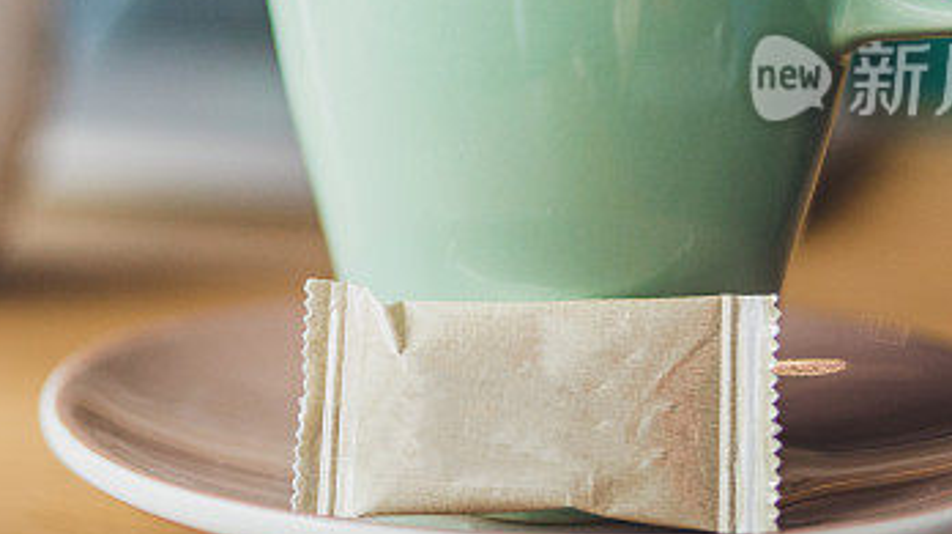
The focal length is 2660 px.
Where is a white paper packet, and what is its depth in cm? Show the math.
Pixel: (540, 406)
Edge pixels: (305, 401), (775, 412)
Size in pixels = √((775 − 305)² + (412 − 401)²) = 470 px
Physical size ≈ 5.9 cm
Distance = focal length × physical size ÷ size in pixels = 2660 × 5.9 ÷ 470 = 33.4 cm
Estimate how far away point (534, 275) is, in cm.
37.0
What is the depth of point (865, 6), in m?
0.367
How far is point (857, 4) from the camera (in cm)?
36.7
